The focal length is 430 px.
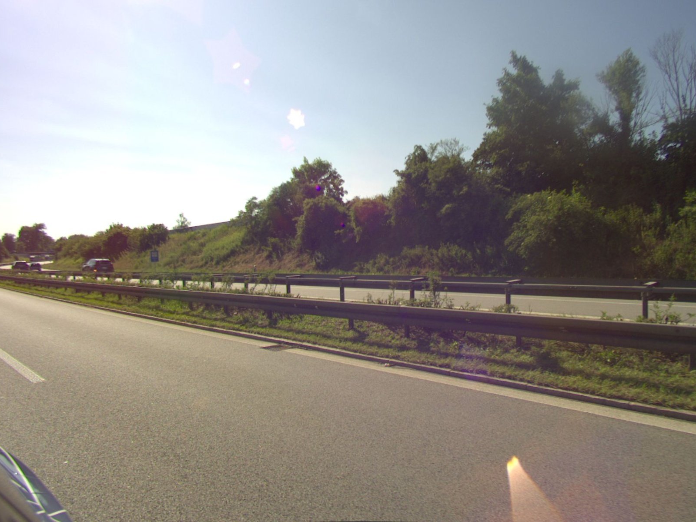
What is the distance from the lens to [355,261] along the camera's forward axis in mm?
32985

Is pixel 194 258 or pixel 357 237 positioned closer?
pixel 357 237

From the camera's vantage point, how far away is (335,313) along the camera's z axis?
8113 millimetres

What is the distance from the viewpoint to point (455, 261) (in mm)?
25900

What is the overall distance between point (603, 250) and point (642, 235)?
1760mm

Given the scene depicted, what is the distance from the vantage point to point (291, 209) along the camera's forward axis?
44.6 metres

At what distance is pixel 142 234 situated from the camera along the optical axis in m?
73.9

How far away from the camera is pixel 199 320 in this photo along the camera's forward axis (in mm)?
11419

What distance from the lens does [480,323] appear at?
6.15 metres

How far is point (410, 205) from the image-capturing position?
30.5 meters

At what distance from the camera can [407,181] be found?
100 ft

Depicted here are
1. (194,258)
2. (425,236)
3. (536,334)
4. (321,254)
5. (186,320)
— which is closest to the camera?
(536,334)

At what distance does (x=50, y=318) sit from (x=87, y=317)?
101 cm

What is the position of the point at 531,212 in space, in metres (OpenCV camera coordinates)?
(9.63, -2.43, 22.31)

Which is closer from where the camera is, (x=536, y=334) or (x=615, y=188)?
(x=536, y=334)

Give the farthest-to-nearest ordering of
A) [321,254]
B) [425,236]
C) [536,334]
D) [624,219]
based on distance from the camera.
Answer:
1. [321,254]
2. [425,236]
3. [624,219]
4. [536,334]

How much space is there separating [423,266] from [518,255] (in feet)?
20.5

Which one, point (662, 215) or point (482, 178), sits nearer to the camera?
point (662, 215)

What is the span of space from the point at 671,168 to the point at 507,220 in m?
8.05

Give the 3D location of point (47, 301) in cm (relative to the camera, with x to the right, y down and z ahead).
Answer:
(-1447, 188, 2157)

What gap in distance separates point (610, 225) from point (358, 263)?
1644 centimetres

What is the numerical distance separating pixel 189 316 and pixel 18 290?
24.1 meters

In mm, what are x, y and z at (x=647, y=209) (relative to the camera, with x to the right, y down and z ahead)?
(15684, -2612, 22126)
